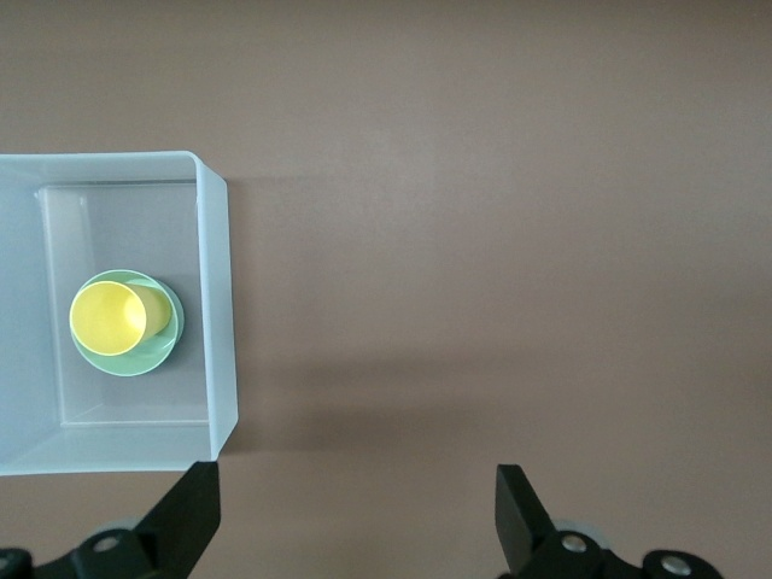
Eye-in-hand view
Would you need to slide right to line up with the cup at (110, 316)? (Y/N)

N

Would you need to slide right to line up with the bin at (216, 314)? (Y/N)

N

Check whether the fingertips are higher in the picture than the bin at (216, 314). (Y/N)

N.

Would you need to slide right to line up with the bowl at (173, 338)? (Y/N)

N

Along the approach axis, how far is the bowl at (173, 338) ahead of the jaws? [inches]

14.4 inches ahead.

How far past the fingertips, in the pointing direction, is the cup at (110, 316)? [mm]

315 millimetres or so.

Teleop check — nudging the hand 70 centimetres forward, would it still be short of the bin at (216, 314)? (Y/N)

N

